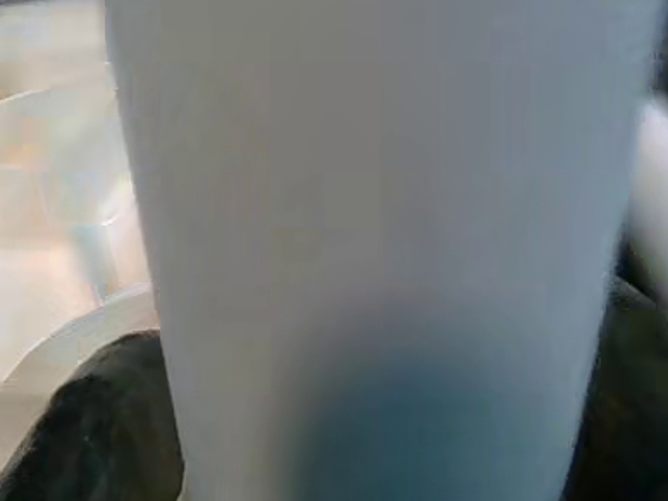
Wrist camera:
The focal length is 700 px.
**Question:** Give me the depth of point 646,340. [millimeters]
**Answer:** The depth is 66 mm.

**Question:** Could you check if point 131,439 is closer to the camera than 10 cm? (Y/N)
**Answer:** Y

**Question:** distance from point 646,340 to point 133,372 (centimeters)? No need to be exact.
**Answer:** roughly 5 cm

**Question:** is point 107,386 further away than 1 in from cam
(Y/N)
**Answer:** Y

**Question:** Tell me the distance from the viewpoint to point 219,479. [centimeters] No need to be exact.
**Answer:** 6 cm, roughly.

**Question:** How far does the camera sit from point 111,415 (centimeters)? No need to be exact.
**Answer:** 6 cm or so.

